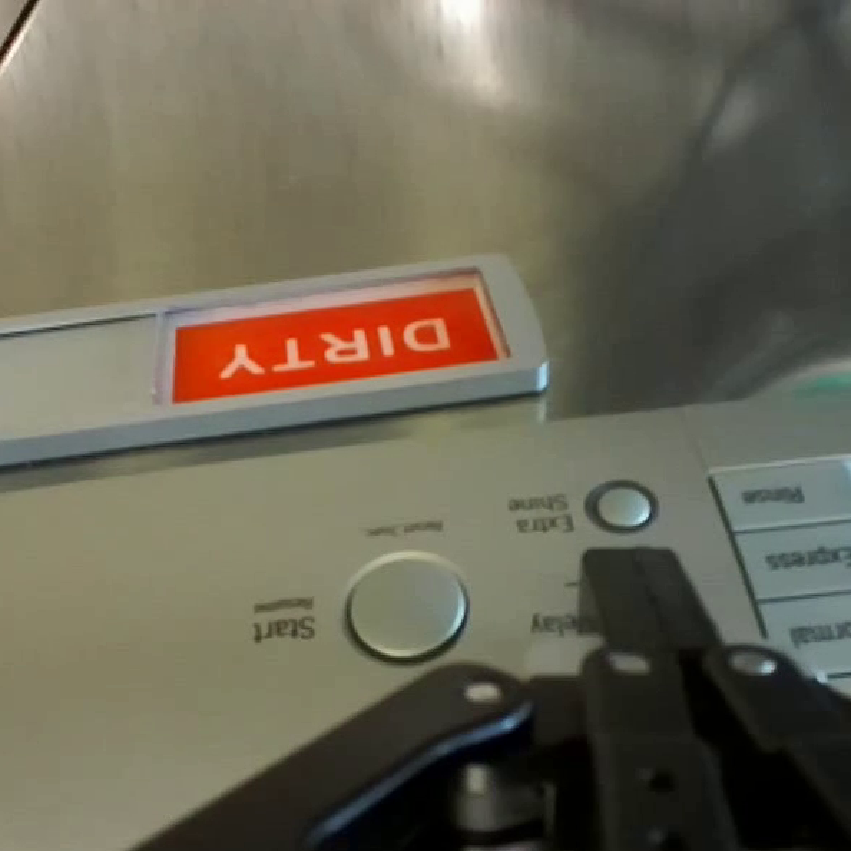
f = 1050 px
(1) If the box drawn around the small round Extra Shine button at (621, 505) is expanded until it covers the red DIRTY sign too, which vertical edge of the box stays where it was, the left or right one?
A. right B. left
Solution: A.
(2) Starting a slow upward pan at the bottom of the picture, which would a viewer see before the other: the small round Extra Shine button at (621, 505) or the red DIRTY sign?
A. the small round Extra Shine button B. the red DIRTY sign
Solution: A.
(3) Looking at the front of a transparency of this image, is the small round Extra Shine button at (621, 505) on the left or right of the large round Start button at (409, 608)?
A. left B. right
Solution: B.
